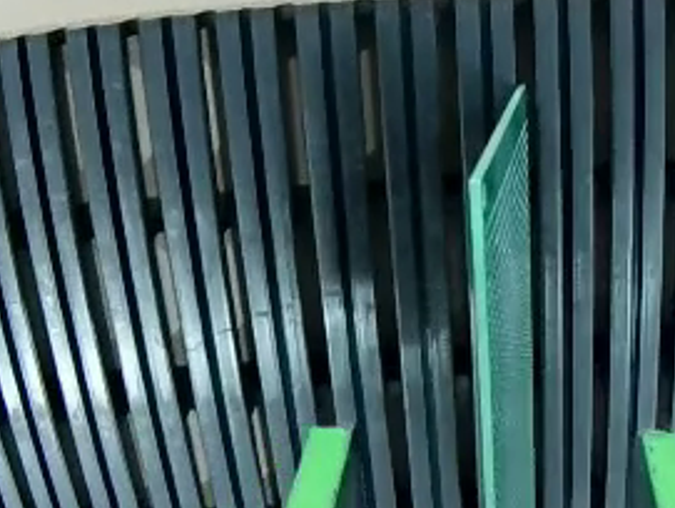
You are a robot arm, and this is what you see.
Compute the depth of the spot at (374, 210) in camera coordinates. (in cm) Approx. 19.2 centimeters
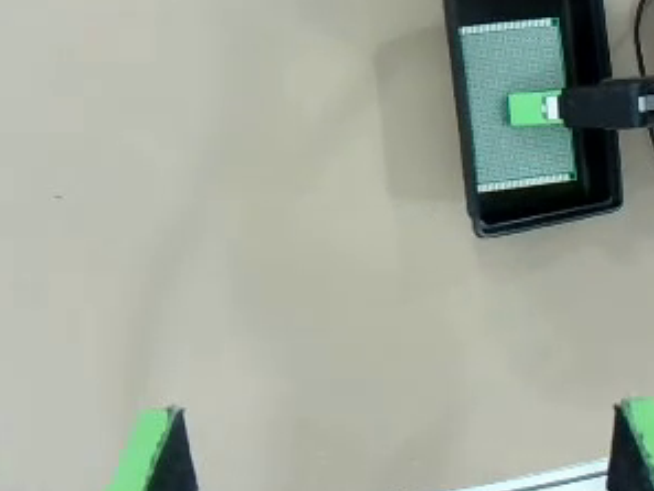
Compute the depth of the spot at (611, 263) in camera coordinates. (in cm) Approx. 60.7 centimeters
